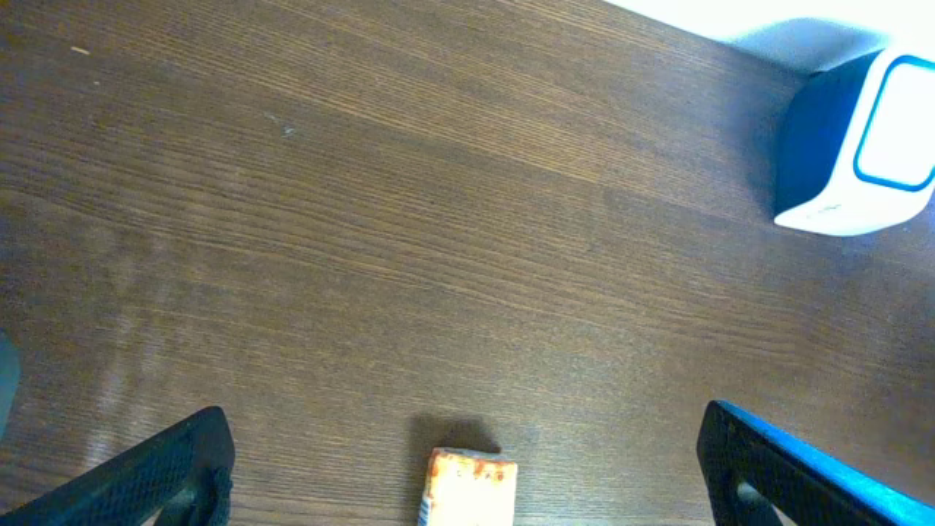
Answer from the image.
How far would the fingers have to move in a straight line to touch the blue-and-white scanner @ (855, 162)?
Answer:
roughly 375 millimetres
